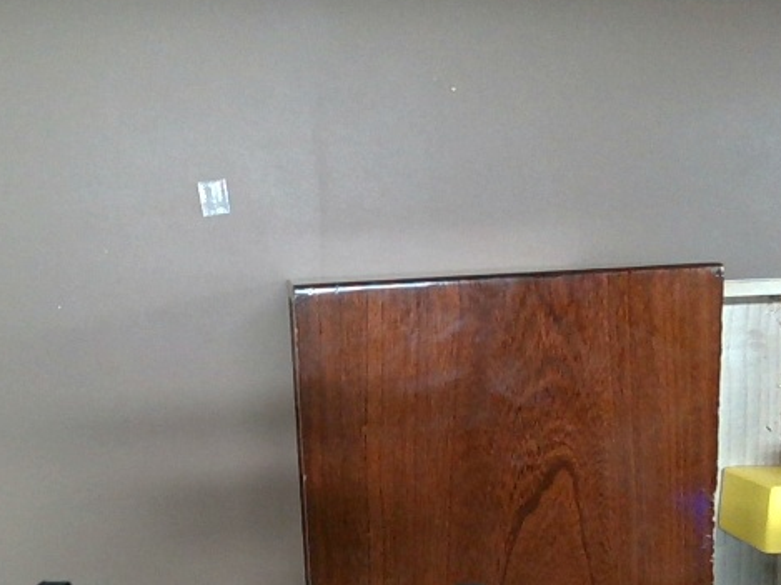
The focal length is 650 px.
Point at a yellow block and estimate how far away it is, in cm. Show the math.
Location: (775, 507)
Edges: (775, 467), (775, 552)
Apparent size = 552 - 467 = 85 px
Actual size ≈ 6.3 cm
Distance = focal length × actual size / apparent size = 650 × 6.3 / 85 = 48.2 cm
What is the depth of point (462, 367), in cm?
37.8
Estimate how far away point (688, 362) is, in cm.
38.5
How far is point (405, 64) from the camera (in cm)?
55.6
